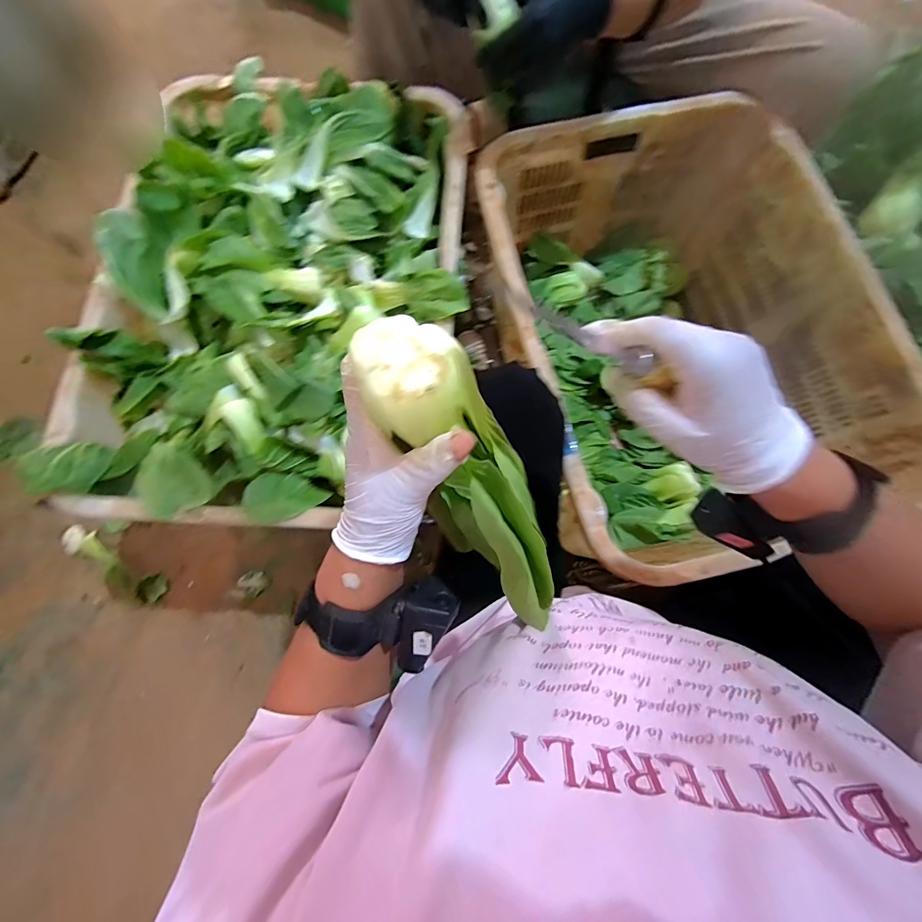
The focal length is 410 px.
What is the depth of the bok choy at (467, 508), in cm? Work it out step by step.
Endpoints: (384, 317), (543, 630)
Physical size: about 21.1 cm
Size in the image = sqrt((543 - 384)^2 + (630 - 317)^2) = 351 px
Distance from the camera = focal length * physical size / size in the image = 410 * 21.1 / 351 = 24.6 cm
